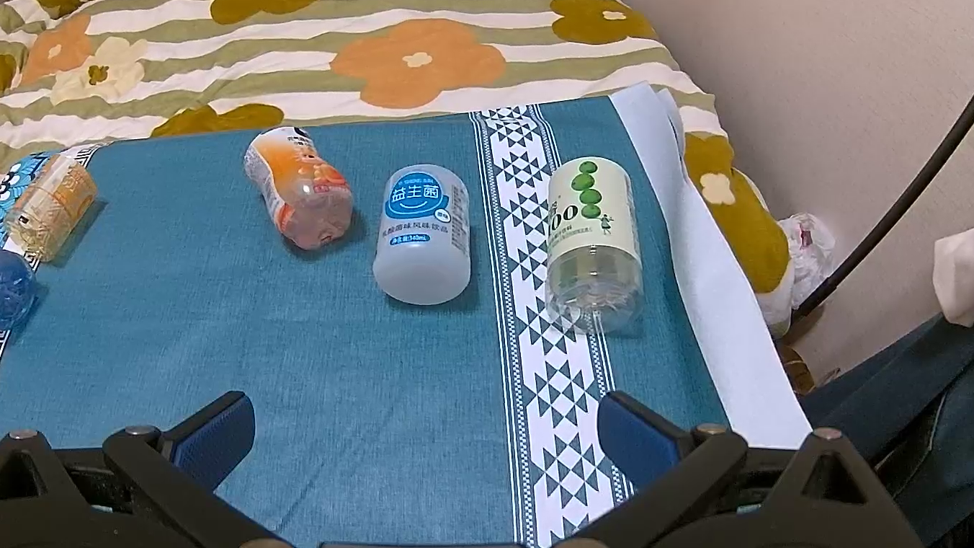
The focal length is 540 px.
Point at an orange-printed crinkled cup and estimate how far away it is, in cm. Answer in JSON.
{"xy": [302, 195], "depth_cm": 35.1}
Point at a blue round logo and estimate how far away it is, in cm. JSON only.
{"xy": [416, 194], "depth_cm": 33.8}
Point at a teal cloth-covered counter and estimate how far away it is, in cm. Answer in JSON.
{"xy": [342, 404], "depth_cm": 31.7}
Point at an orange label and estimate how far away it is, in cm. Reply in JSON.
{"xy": [52, 203], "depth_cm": 37.4}
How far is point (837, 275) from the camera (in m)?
0.492
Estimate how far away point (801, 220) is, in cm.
71.8
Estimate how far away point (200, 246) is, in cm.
39.8
